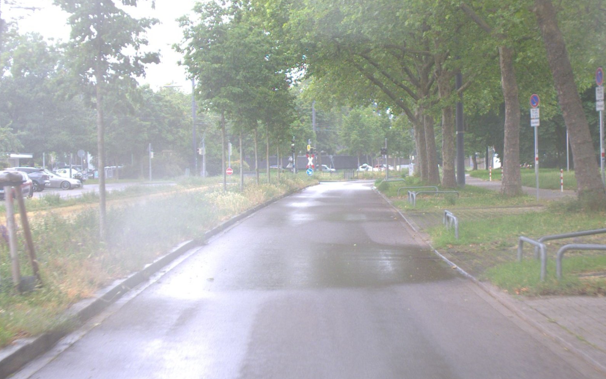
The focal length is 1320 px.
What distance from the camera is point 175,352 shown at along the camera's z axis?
10584 millimetres

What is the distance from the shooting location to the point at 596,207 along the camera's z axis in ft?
92.7

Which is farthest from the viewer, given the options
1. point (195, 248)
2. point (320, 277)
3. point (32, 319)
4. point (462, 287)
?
point (195, 248)

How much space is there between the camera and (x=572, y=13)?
33425 mm

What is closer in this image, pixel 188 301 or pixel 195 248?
pixel 188 301

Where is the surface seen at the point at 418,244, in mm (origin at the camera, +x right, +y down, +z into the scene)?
(2163, 1024, 24819)

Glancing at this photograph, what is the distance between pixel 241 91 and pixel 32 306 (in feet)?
91.9

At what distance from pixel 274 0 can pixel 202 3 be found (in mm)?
13058

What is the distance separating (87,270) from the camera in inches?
624

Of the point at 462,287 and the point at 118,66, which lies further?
the point at 118,66

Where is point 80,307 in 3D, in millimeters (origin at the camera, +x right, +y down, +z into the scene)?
(-2101, 1102, 12477)

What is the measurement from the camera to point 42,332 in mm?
10548

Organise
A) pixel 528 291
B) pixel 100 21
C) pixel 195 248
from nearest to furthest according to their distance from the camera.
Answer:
pixel 528 291, pixel 100 21, pixel 195 248

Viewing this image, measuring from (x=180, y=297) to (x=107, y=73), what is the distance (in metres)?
6.49

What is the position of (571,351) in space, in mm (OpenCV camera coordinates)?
(2185, 1309, 10704)

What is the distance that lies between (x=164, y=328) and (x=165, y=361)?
1986 millimetres

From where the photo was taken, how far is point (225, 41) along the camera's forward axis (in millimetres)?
40967

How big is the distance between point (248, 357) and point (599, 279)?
654 centimetres

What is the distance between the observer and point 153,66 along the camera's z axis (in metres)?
20.7

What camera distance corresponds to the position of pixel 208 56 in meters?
40.5

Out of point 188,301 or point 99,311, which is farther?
point 188,301

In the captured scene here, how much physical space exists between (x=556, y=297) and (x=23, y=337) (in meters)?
6.51

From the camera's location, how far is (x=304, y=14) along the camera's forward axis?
163ft
